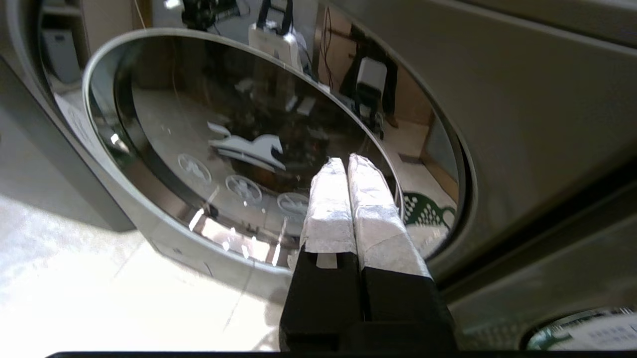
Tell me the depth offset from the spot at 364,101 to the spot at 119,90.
10.7 cm.
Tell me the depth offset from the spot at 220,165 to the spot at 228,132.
-6.1 cm.
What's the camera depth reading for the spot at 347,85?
24.5 cm.
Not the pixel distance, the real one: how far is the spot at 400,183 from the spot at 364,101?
10.3 cm.
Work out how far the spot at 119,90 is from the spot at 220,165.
14.1 cm.
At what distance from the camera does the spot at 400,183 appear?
31.7 cm.
